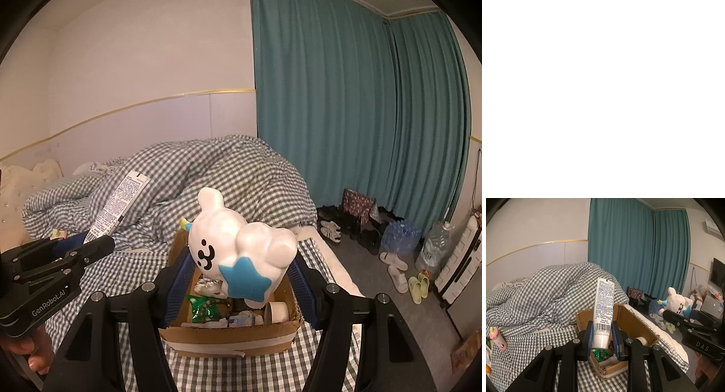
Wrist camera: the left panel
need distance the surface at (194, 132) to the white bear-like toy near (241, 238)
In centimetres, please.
Around 132.6 cm

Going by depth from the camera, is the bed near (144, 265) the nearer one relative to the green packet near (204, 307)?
Nope

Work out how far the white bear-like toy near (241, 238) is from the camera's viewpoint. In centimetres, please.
Around 8.6 cm

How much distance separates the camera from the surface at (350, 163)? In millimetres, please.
Around 1561 mm

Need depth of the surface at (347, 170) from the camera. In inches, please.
Around 63.1 in

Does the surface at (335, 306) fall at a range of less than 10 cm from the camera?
Yep

